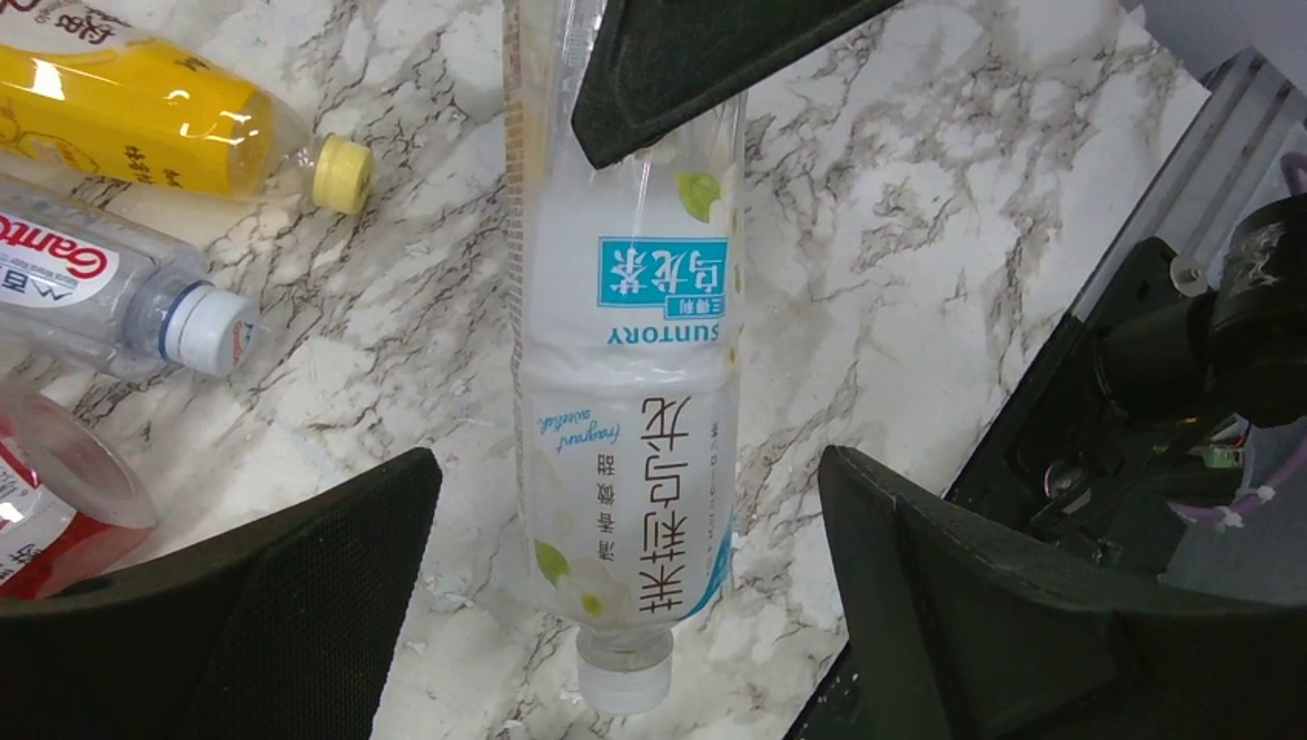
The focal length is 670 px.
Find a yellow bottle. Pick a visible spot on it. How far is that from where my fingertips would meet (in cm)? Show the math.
Where the fingertips would meet: at (626, 461), depth ~ 14.9 cm
Yellow bottle: at (128, 111), depth ~ 24.1 cm
Ahead = object depth - fingertip depth = 24.1 - 14.9 = 9.2 cm
Right of the fingertips ~ -18.7 cm
Down from the fingertips ~ -11.6 cm
Straight-line distance = sqrt(ahead**2 + right**2 + down**2) = sqrt(9.2**2 + (-18.7)**2 + (-11.6)**2) = 23.9 cm
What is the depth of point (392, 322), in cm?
29.9
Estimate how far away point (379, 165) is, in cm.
31.3
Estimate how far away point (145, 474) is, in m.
0.261
